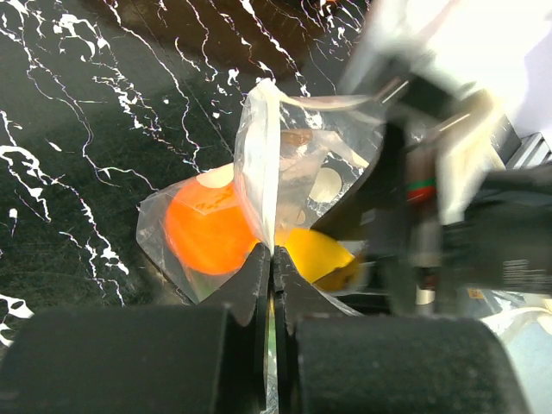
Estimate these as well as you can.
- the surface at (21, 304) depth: 234 millimeters
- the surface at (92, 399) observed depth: 29 millimeters
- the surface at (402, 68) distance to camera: 95 millimeters
